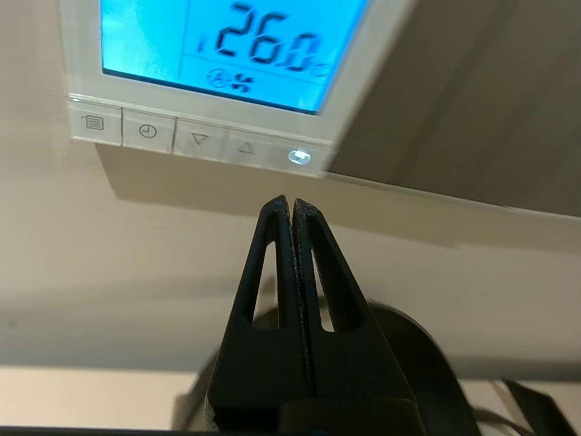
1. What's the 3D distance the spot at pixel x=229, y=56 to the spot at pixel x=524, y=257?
In the real scene, the spot at pixel x=229, y=56 and the spot at pixel x=524, y=257 are separated by 209 millimetres, point to point.
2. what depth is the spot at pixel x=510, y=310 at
Relative to the camera, the spot at pixel x=510, y=310 sits at a depth of 286 millimetres.
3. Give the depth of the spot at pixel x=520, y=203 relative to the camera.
From the viewpoint of this photo, the spot at pixel x=520, y=203 is 171 millimetres away.
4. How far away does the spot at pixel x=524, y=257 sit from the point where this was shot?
The photo places the spot at pixel x=524, y=257 at a depth of 235 millimetres.
